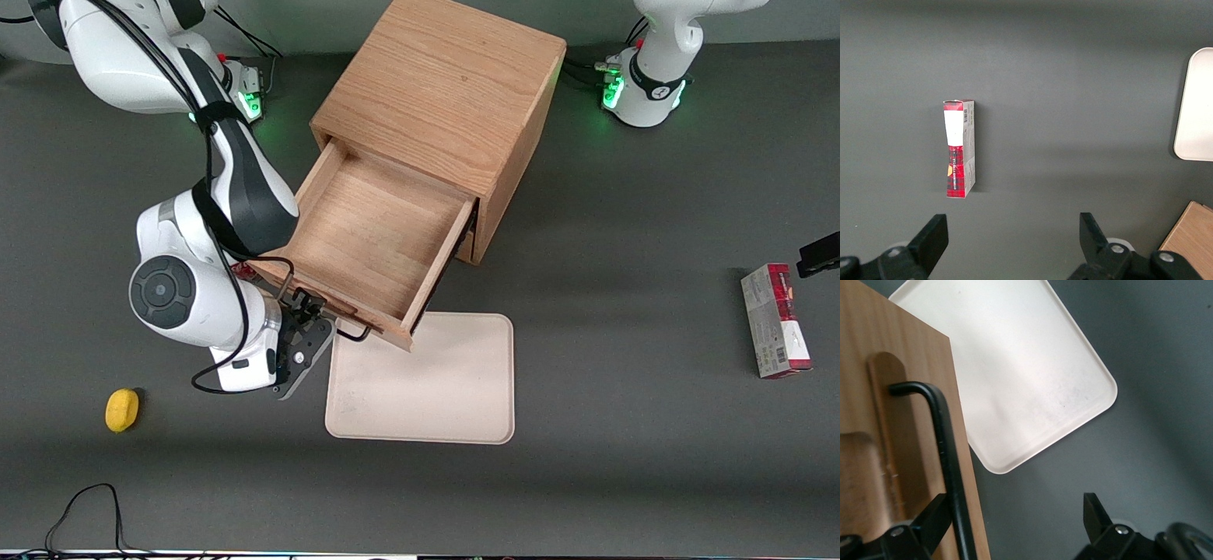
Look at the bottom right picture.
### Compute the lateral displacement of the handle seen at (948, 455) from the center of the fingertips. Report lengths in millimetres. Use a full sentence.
Seen from the wrist camera, the handle seen at (948, 455) is offset from the fingertips by 40 millimetres to the left.

